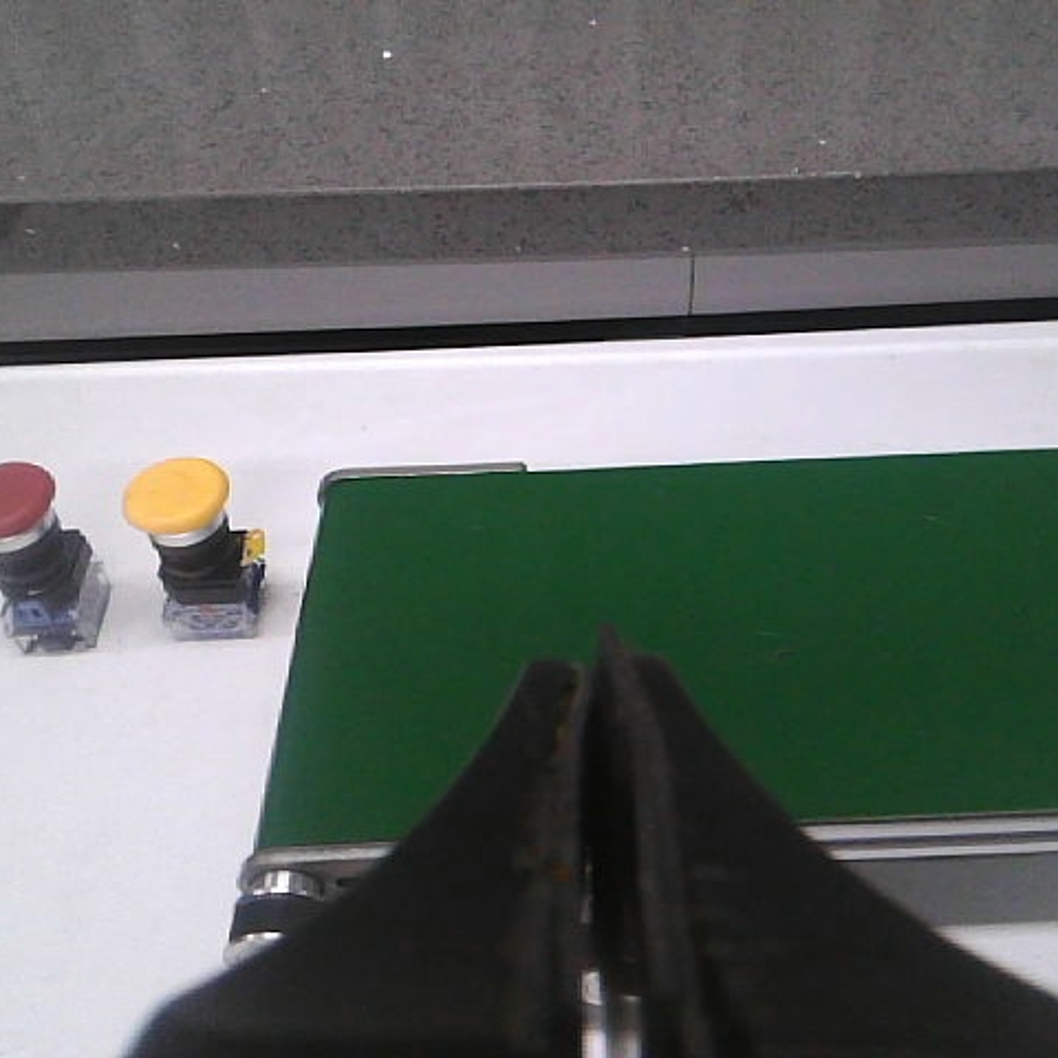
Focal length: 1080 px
How far back from the lens is the red button at [3, 501]? 40.0 cm
Any idea how wide the yellow button at [175, 497] is? 3.7 cm
What's the z-distance of the yellow button at [175, 497] from the camera? 40.2 cm
